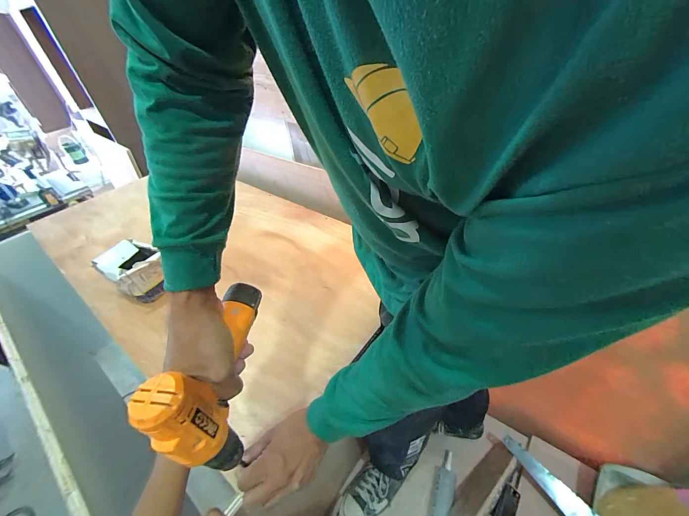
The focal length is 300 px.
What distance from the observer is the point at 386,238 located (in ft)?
1.13

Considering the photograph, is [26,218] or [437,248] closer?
[437,248]

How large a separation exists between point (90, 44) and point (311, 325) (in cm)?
164.0

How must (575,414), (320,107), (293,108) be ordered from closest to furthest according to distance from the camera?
(320,107) → (293,108) → (575,414)

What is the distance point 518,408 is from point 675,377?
379 mm

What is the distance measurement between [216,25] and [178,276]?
0.777ft

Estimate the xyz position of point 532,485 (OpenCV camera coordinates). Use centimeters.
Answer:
(56.0, 68.0, 88.6)

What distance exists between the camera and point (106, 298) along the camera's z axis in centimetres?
72.9

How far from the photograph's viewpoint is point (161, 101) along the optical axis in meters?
0.28

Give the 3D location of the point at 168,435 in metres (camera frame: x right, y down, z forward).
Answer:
(-0.162, 0.164, 0.274)

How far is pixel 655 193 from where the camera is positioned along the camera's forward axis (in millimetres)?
86

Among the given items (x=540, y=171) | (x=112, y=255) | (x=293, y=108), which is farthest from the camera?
(x=112, y=255)

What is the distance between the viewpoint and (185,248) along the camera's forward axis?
307 millimetres

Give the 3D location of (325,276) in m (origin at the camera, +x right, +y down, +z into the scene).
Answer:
(-0.048, 0.046, 0.755)

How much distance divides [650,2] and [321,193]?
1047 millimetres

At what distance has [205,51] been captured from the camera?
10.75 inches

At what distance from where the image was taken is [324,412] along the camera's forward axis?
406 millimetres

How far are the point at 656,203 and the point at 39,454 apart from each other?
8.804 feet

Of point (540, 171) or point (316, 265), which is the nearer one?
point (540, 171)

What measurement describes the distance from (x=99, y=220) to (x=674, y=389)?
1.66 m

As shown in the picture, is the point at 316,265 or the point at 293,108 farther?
the point at 316,265

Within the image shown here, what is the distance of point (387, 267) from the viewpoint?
1.516 ft

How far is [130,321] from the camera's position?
68.7 centimetres
